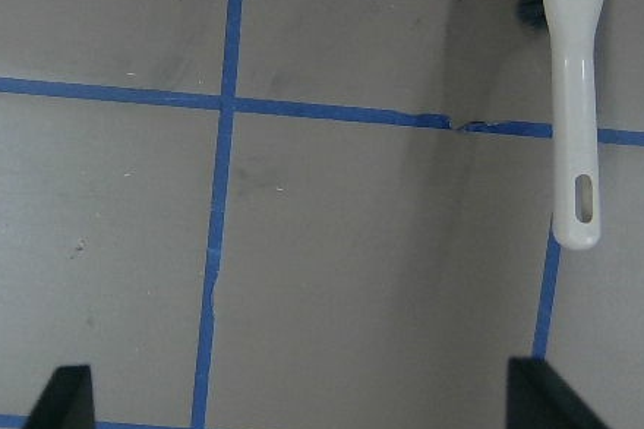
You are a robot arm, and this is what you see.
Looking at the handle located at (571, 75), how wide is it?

23 millimetres

